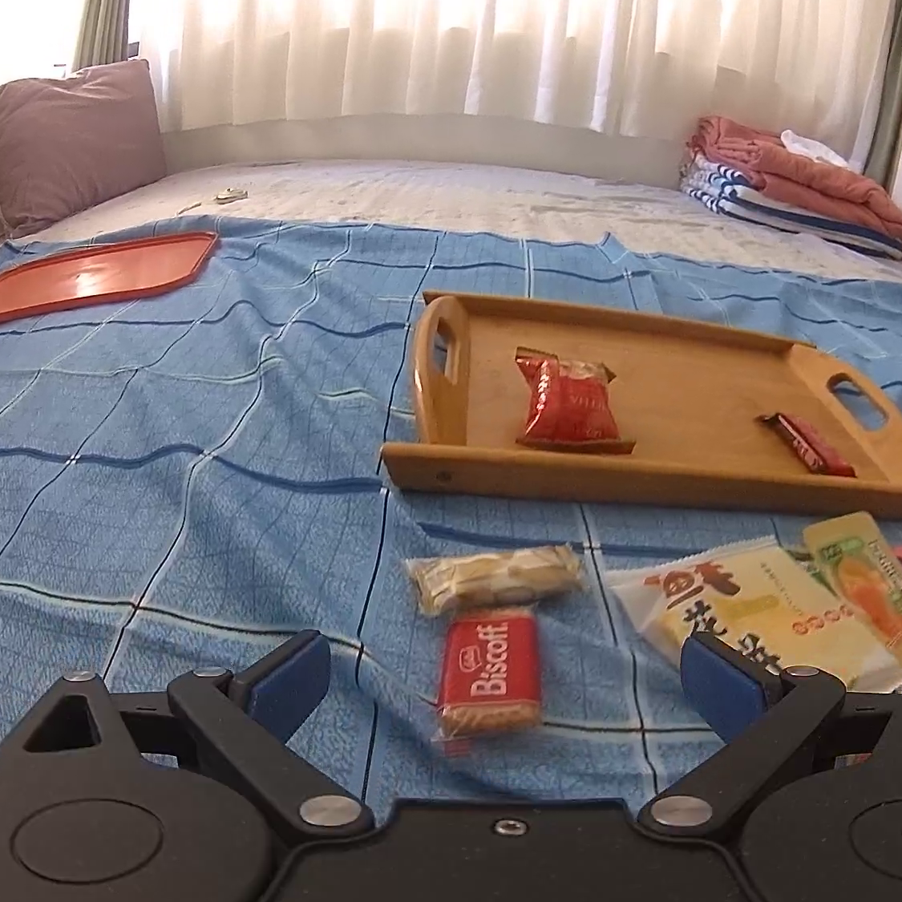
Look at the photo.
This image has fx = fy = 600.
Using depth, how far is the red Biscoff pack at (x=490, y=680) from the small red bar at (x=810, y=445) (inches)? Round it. 11
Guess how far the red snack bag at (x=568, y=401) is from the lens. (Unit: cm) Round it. 32
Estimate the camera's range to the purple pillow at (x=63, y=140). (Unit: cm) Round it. 88
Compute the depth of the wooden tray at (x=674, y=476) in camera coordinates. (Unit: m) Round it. 0.30
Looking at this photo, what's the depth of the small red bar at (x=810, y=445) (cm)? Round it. 36
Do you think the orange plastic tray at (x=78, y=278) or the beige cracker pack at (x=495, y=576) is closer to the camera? beige cracker pack
